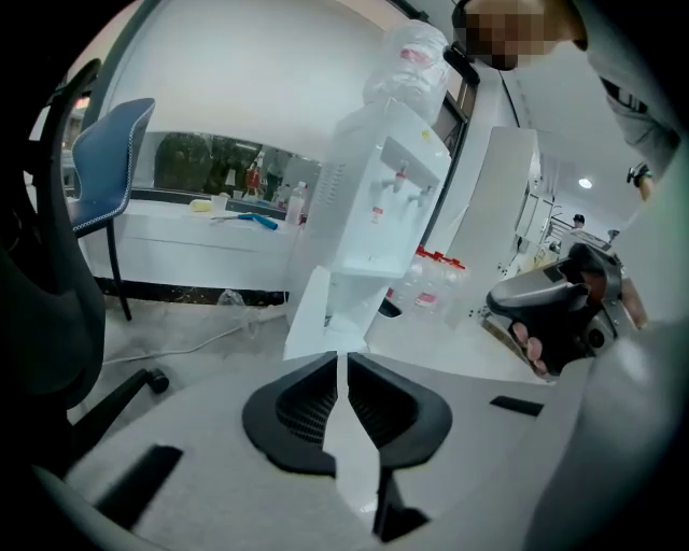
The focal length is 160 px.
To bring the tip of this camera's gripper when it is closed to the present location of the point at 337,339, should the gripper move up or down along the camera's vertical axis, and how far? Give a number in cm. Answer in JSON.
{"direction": "down", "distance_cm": 21.9}

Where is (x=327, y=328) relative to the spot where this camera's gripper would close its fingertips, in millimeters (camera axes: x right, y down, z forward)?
(-73, 171, 525)

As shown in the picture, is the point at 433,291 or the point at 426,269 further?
the point at 433,291

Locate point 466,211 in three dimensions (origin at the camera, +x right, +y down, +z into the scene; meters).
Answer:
(1.074, -0.544, 1.175)

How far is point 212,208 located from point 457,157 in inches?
77.36

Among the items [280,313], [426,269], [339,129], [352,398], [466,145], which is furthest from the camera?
[466,145]

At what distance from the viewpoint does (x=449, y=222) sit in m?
1.32

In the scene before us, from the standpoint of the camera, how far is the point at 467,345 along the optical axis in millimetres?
1011

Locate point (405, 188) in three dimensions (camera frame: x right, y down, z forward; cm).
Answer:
(17.6, -24.3, 42.0)

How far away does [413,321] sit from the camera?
107.2 centimetres

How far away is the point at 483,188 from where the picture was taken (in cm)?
103.0

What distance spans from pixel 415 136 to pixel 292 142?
0.77m

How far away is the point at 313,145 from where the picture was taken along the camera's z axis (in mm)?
817

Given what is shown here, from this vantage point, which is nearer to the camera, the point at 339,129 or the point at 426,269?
the point at 339,129

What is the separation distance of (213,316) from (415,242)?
2.738 feet

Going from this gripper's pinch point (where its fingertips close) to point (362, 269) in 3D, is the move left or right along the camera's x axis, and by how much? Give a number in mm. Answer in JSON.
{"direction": "right", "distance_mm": 42}

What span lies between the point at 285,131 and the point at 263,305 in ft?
3.15

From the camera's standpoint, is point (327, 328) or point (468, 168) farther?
point (468, 168)

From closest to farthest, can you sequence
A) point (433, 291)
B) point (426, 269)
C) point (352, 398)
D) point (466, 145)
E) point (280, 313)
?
point (352, 398) → point (280, 313) → point (426, 269) → point (433, 291) → point (466, 145)

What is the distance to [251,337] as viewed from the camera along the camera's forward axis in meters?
0.56

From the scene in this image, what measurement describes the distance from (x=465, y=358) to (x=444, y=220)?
119.8cm

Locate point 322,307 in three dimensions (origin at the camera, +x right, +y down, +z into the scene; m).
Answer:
(-0.035, 0.056, 0.263)

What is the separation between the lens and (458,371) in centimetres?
73.3

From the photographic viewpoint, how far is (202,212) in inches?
19.65

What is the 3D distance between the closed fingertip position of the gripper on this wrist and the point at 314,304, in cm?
15.8

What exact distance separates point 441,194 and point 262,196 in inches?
62.89

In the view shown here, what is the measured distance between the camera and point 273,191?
109.0 centimetres
